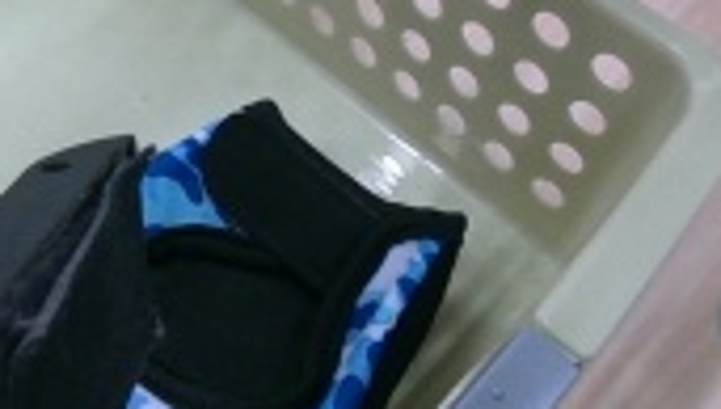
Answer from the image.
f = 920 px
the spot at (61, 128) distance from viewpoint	0.243 metres.
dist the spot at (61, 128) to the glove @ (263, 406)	0.106 metres.
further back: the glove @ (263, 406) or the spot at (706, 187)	The glove @ (263, 406).
